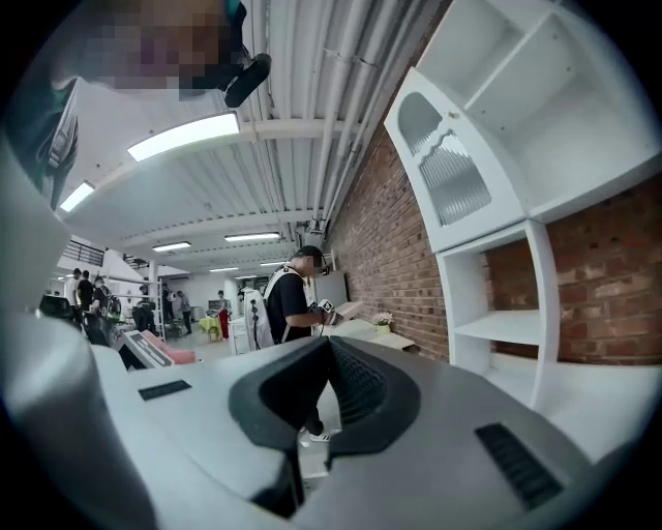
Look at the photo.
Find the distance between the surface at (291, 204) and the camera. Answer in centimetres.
The depth is 282.4 centimetres.

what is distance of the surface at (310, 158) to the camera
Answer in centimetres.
Estimated at 182.0 centimetres.

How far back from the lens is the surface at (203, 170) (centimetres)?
153.7 centimetres or so.

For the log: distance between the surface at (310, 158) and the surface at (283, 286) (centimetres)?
Looks like 179.5 centimetres.

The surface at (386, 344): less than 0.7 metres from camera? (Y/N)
N

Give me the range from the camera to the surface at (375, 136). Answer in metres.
Depth: 1.142 metres.

